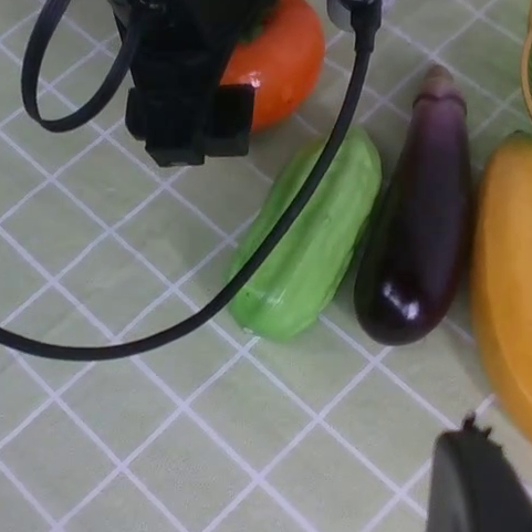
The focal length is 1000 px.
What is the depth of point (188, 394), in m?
0.472
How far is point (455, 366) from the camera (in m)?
0.466
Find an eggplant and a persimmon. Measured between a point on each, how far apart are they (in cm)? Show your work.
Eggplant: at (417, 241), depth: about 45.8 cm
Persimmon: at (279, 56), depth: about 48.9 cm
Offset in the image plane: about 10.8 cm
Depth offset = 48.9 - 45.8 = 3.1 cm
Distance = sqrt(offset in the image plane^2 + depth offset^2) = sqrt(10.8^2 + 3.1^2) = 11.2 cm
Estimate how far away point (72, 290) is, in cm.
50.4
